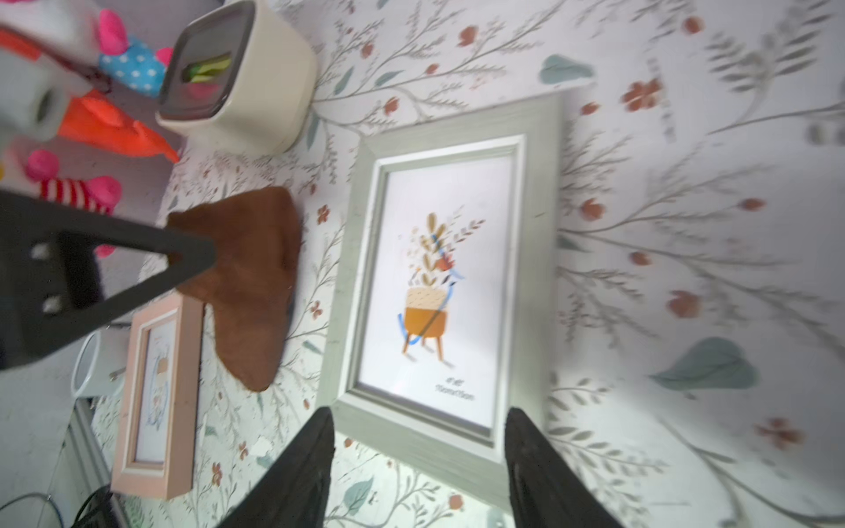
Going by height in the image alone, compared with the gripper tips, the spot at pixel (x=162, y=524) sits lower.
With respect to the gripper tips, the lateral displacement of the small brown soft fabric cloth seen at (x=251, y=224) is 14.1 cm left.
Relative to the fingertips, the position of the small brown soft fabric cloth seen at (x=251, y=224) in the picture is higher.
